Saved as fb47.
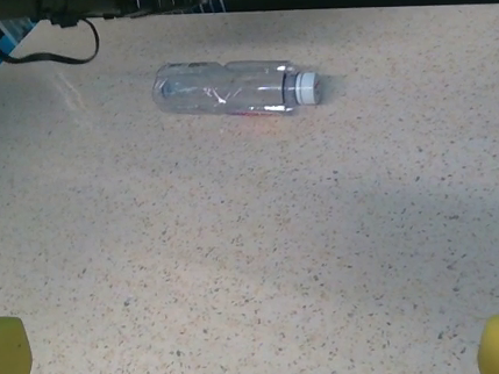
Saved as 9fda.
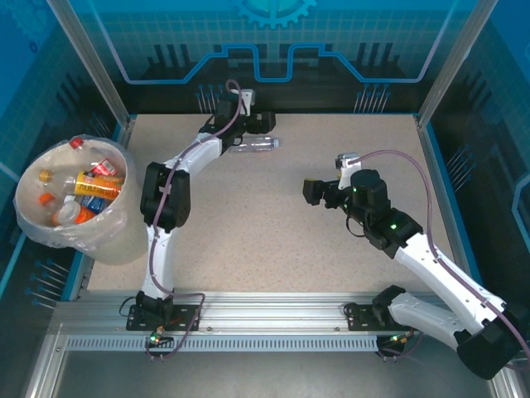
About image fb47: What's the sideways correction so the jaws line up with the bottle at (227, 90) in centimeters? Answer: The off-center distance of the bottle at (227, 90) from the gripper centerline is 2.3 cm left.
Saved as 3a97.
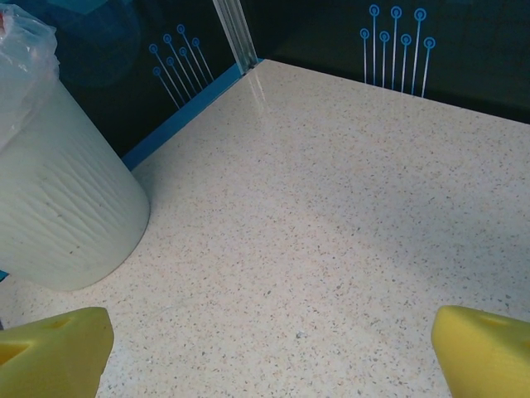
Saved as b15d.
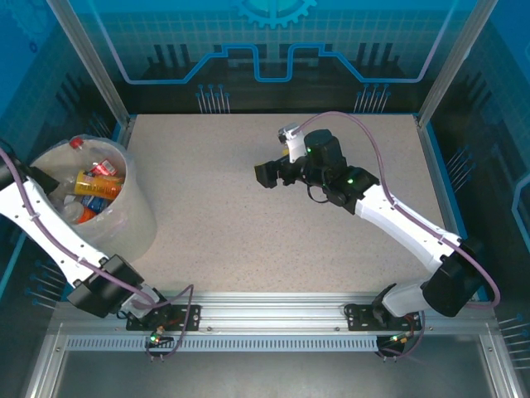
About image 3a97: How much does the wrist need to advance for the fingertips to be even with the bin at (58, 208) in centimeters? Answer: Along where the gripper points, the separation between its tips and the bin at (58, 208) is 27.3 cm.
